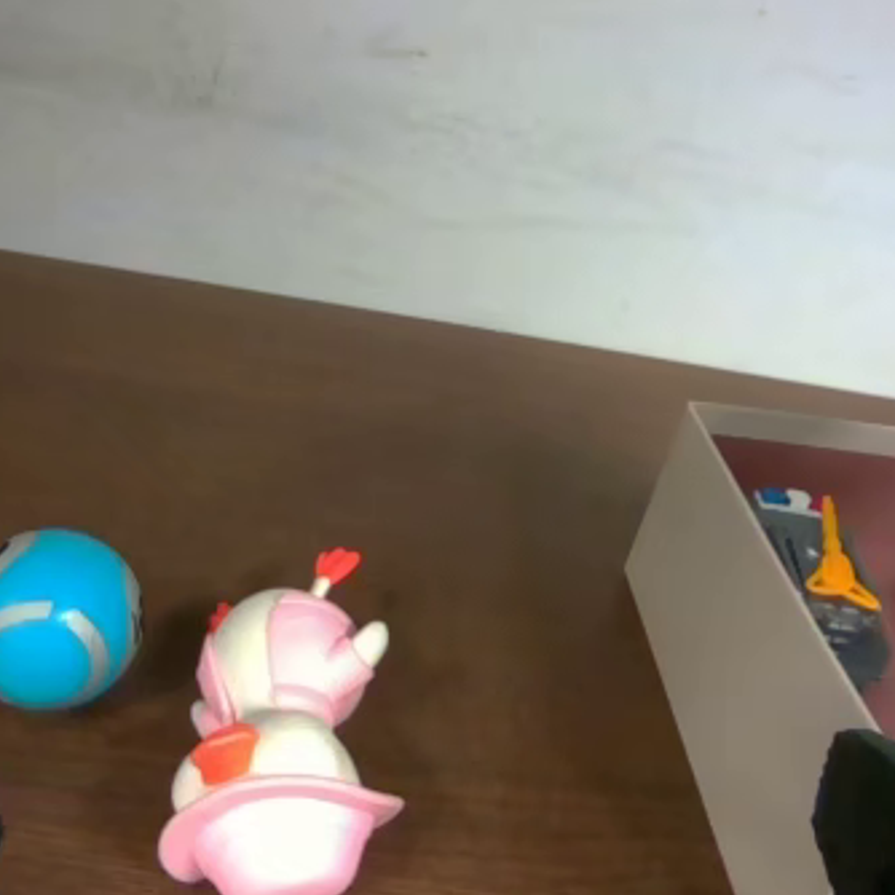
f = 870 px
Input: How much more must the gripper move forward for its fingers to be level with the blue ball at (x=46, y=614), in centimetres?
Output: about 15 cm
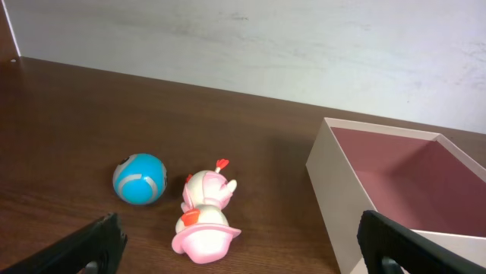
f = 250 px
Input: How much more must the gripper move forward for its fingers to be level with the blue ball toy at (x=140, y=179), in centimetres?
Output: about 15 cm
